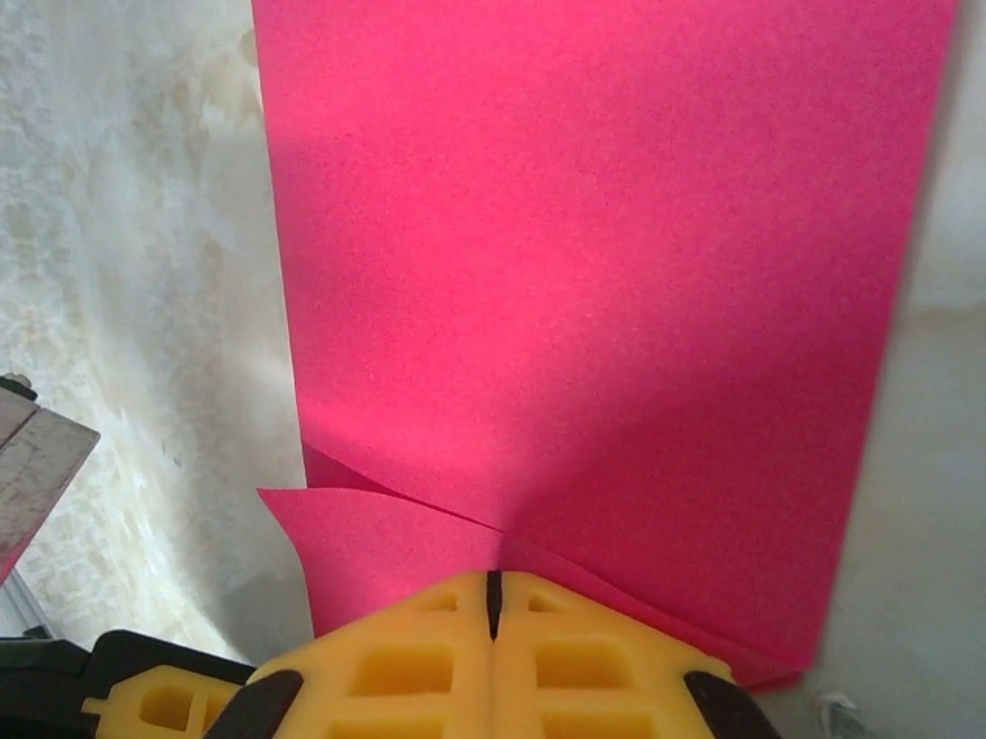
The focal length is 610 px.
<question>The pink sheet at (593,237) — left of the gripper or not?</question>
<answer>No.</answer>
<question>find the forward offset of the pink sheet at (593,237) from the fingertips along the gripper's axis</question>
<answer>0.6 centimeters.</answer>
